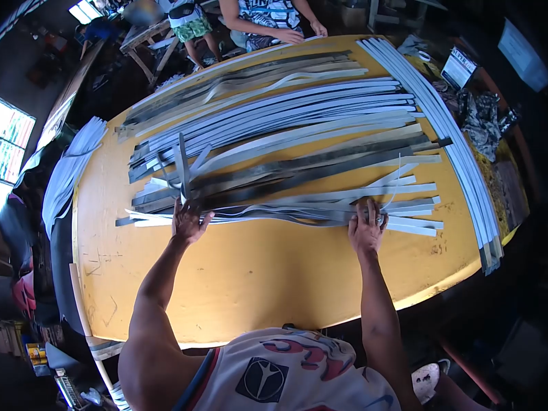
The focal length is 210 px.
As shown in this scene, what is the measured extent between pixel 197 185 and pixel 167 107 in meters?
0.469

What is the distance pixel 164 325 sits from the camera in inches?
10.41

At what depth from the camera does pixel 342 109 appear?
0.651 m

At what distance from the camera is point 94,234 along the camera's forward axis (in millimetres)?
709

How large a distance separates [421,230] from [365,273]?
25.6 cm

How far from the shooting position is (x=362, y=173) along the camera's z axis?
0.613 m

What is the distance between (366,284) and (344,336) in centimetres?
44.8

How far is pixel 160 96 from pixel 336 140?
2.818 feet

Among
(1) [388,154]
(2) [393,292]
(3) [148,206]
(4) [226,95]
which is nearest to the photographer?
(2) [393,292]

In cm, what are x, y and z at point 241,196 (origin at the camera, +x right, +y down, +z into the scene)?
(-9.8, -2.7, 62.8)

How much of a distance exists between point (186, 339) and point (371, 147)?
899mm

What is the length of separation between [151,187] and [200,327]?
1.786ft

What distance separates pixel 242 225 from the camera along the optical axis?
612 mm

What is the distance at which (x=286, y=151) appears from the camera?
65.8cm

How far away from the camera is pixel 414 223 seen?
548 mm

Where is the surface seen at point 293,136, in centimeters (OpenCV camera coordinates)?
(6.5, -22.2, 65.8)

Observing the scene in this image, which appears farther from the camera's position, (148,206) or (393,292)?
(148,206)

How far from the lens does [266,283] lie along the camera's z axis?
1.919 feet

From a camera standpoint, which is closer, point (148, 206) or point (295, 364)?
point (295, 364)

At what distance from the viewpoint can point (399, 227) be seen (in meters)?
0.547

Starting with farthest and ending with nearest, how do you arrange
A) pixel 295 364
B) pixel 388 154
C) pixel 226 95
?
pixel 226 95, pixel 388 154, pixel 295 364

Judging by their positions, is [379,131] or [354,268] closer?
[354,268]

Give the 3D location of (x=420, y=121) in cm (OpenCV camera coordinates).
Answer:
(57.8, -33.6, 62.8)
